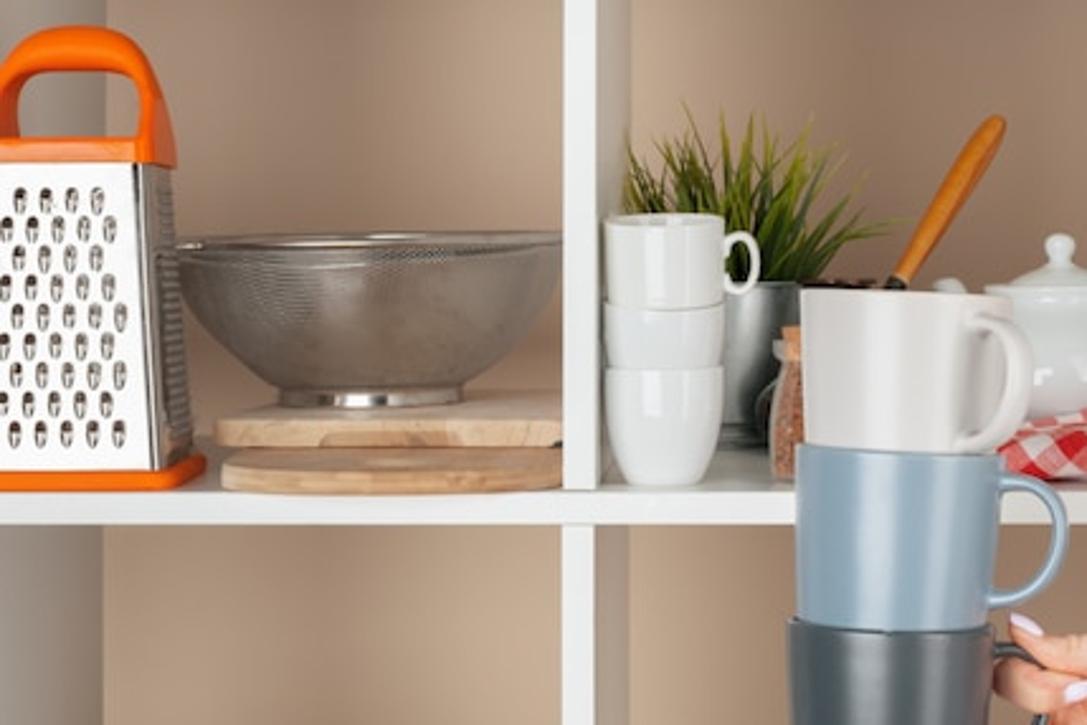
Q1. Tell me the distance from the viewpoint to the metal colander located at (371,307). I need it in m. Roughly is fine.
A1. 2.04 m.

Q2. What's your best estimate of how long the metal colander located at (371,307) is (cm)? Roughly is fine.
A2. 21 cm.

